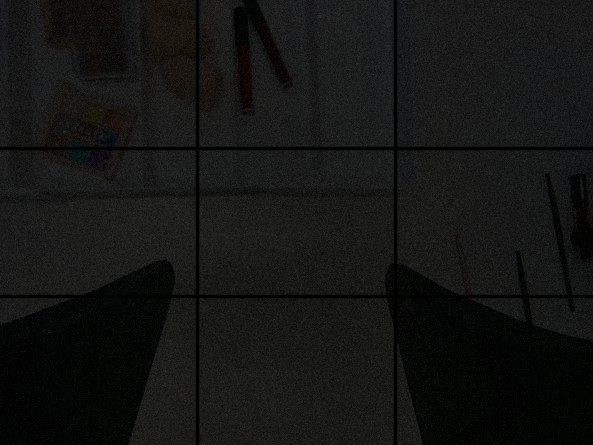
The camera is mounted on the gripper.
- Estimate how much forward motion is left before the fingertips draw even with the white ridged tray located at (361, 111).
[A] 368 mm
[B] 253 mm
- [B] 253 mm
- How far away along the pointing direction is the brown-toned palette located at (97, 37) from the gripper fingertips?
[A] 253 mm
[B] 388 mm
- [A] 253 mm
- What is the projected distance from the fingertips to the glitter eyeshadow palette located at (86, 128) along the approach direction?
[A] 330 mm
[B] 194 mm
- [B] 194 mm
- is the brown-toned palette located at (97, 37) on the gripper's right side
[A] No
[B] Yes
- [A] No
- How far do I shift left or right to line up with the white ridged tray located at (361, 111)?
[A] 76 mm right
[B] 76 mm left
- [A] 76 mm right
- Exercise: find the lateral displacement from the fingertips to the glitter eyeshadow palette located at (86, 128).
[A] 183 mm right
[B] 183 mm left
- [B] 183 mm left
